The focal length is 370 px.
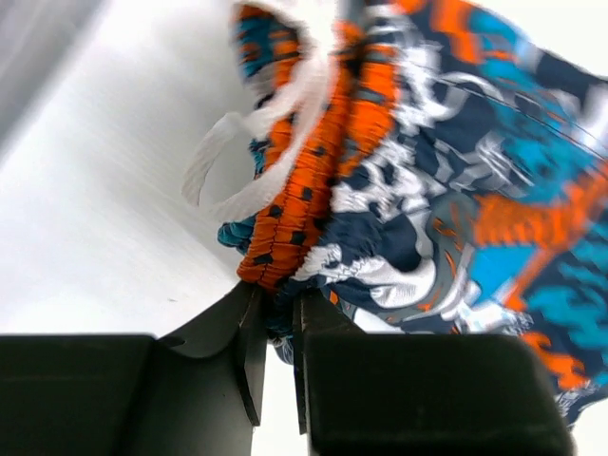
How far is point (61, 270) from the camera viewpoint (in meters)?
0.300

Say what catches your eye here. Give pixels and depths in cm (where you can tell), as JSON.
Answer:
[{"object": "white drawstring", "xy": [276, 178]}, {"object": "orange gathered waistband", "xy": [285, 257], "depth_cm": 12.3}]

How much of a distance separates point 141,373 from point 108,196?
0.275 metres

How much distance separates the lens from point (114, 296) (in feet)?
1.023

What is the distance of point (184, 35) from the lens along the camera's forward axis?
23.8 centimetres

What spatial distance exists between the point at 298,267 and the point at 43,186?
245 millimetres

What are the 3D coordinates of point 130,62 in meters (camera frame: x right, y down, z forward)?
(-0.110, -0.113, 0.242)

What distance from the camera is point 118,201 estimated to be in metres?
0.280

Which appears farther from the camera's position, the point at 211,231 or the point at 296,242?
the point at 211,231

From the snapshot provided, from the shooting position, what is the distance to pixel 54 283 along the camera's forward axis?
305mm

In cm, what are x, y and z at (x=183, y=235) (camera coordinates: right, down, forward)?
(-8.9, 0.2, 29.1)

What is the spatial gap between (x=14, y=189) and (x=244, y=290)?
0.843 feet

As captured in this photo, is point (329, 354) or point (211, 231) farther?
point (211, 231)

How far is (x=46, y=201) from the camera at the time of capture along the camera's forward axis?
0.908 ft

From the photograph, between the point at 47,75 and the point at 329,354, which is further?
the point at 47,75

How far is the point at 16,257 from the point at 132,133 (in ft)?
0.477

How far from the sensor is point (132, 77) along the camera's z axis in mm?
246

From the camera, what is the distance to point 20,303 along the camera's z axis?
0.311 m
